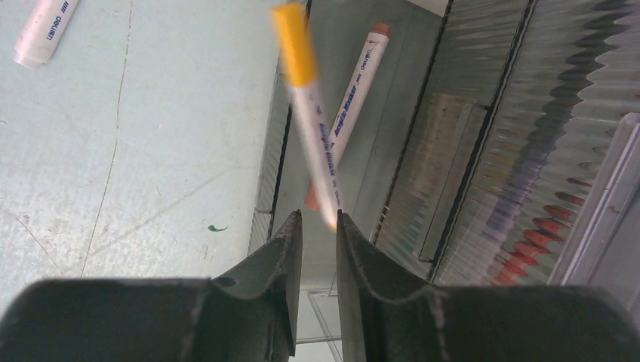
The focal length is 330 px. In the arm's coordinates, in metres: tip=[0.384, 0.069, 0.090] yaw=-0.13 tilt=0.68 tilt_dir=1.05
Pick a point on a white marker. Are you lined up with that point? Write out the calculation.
White marker: pixel (50, 16)
Spot straight below the gripper: (285, 175)
Offset right in the image ≈ -0.114 m
Offset up in the image ≈ 0.089 m
Image right, in the arm's axes = (cos(yaw), sin(yaw)) = (cos(-0.13), sin(-0.13)) = (0.992, -0.130)
Image up, in the arm's axes = (-sin(yaw), cos(yaw)) = (0.130, 0.992)
Move = offset right × image right + offset up × image up = -0.114 × (0.992, -0.130) + 0.089 × (0.130, 0.992) = (-0.102, 0.103) m
New position = tip + move = (0.384, 0.069) + (-0.102, 0.103) = (0.282, 0.172) m
Distance to move = √((-0.102)² + 0.103²) = 0.145 m
Lined up (within 0.02 m)? 0.145 ≥ 0.02, so no
